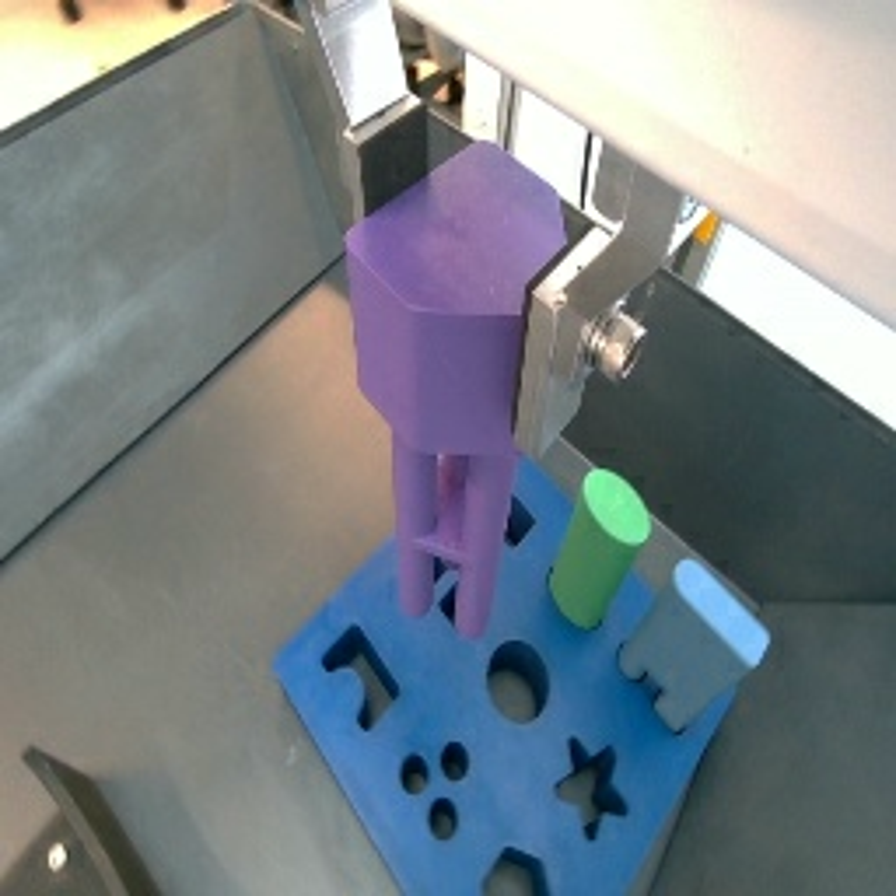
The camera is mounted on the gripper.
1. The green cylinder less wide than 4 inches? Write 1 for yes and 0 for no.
1
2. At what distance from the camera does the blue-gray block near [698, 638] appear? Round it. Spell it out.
twelve inches
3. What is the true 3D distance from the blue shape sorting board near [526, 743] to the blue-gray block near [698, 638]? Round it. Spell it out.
five inches
